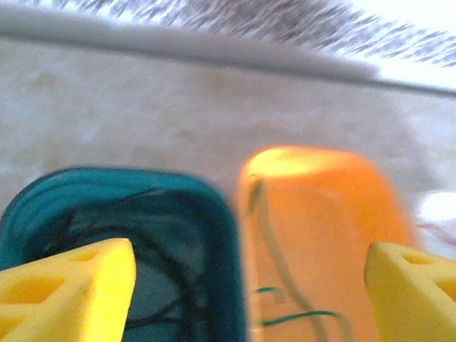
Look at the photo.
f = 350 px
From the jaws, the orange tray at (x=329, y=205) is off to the right as seen in the photo.
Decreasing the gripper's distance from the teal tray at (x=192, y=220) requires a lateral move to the left.
